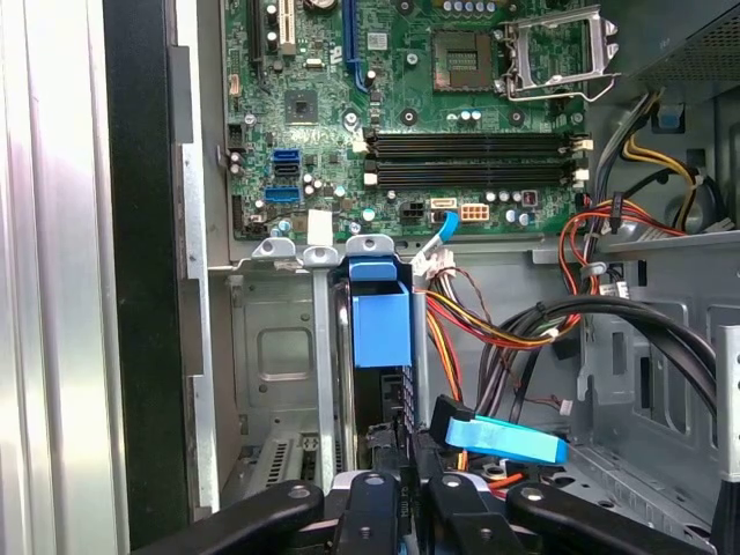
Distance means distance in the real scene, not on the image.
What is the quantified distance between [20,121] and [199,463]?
29.4cm

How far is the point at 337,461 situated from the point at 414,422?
33 mm

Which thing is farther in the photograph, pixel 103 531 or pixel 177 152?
pixel 103 531

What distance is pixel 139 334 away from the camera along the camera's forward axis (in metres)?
0.15

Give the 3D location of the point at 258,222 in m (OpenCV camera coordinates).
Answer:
(-0.074, -0.040, 0.304)

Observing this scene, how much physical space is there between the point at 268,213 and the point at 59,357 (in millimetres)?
179

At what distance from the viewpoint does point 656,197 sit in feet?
1.12

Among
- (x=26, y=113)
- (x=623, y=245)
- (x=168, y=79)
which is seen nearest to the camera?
(x=168, y=79)

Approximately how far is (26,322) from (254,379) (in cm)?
16.3

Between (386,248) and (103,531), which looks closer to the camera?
(386,248)

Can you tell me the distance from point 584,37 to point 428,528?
1.103 feet

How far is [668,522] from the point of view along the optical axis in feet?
0.71

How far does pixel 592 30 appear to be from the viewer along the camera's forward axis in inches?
11.94

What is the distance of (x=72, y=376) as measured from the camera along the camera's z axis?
316mm

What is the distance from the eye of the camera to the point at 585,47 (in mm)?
314

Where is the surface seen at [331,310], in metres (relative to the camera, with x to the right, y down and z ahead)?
(-0.015, 0.010, 0.176)

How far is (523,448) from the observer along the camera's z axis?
0.18 metres

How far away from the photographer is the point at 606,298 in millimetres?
258

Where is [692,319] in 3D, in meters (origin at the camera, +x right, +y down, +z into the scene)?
(0.168, 0.019, 0.236)

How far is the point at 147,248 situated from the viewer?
0.15 m

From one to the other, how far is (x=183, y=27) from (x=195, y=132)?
35 mm

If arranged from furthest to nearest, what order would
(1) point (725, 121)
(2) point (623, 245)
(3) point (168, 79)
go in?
(1) point (725, 121) > (2) point (623, 245) > (3) point (168, 79)
